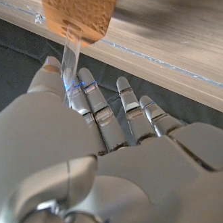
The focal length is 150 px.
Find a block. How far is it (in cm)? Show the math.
Location: (80, 7)
Edges: (45, 15), (111, 15)
Size in the image = 111 - 45 = 66 px
True size ≈ 5.6 cm
Depth = focal length · true size / size in the image = 150 · 5.6 / 66 = 12.7 cm
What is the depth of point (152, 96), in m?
0.51
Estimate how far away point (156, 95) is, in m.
0.51
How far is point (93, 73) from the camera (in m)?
0.58
